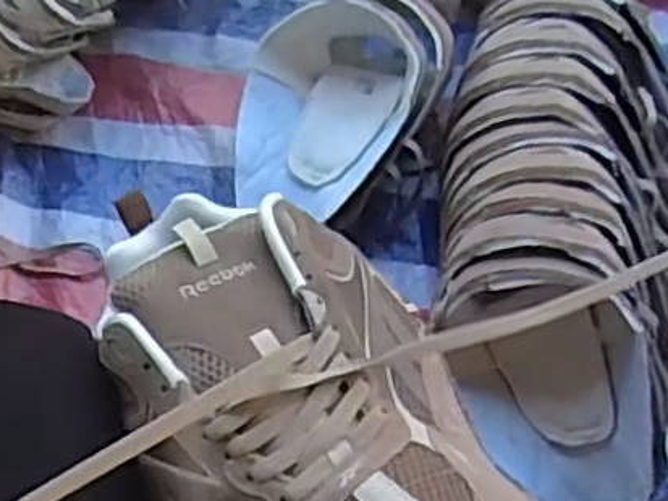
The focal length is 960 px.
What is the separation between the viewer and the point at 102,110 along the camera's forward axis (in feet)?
3.376

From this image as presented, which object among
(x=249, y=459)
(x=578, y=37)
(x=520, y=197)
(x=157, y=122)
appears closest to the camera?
(x=249, y=459)

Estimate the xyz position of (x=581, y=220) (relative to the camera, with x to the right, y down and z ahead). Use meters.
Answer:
(0.200, -0.024, 0.809)

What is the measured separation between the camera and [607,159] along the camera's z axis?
0.846 m

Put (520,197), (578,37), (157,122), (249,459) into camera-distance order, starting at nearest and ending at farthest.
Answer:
1. (249,459)
2. (520,197)
3. (578,37)
4. (157,122)

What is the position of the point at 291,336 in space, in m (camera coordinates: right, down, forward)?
(-0.019, 0.038, 0.418)

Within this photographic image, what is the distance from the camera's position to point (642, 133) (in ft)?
2.973

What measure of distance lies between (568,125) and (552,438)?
0.902 ft

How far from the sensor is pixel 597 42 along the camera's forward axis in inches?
36.55

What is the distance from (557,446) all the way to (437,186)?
0.279m

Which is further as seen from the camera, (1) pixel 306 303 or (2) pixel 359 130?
(2) pixel 359 130

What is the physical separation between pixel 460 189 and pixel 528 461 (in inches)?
9.94

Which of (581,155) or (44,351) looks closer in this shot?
(44,351)

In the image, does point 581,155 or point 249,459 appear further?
point 581,155

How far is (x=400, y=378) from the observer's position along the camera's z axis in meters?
0.442

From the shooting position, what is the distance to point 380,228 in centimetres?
99.5

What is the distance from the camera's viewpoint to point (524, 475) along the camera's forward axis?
869 mm

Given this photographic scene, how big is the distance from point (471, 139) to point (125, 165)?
0.360 m

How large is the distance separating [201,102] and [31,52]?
0.199m

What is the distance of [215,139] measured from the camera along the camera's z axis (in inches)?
40.06

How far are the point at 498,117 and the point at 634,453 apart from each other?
1.025 feet

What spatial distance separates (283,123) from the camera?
3.268ft

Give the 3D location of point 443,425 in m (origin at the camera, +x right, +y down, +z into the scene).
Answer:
(0.049, 0.079, 0.436)
